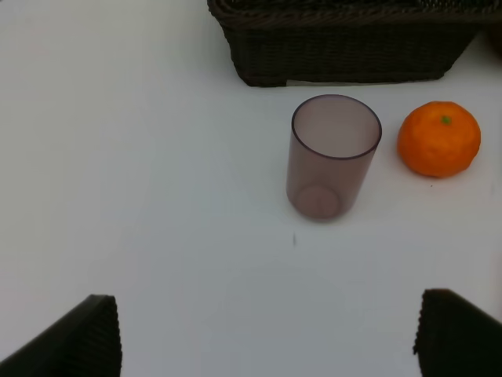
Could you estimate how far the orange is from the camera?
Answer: 43 centimeters.
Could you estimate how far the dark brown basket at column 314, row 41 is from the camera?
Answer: 47 centimeters.
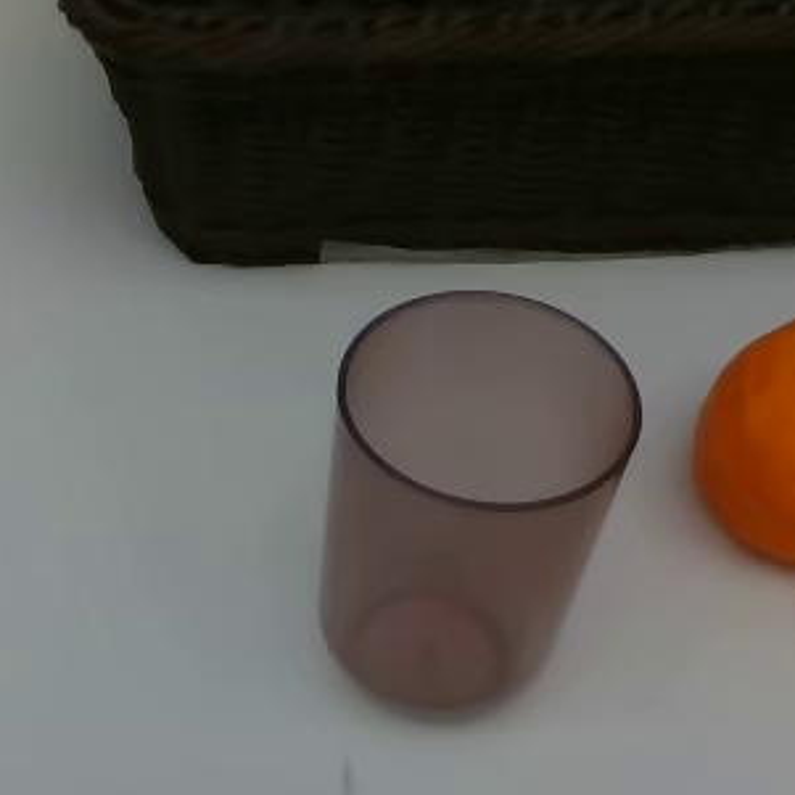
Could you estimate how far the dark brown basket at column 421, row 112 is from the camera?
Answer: 47 centimeters.
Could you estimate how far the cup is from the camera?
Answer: 39 centimeters.
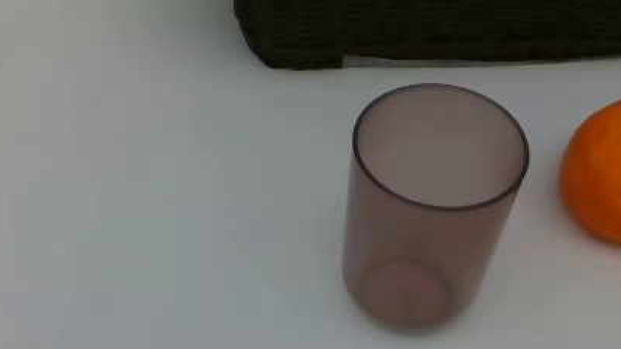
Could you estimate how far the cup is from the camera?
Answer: 39 centimeters.
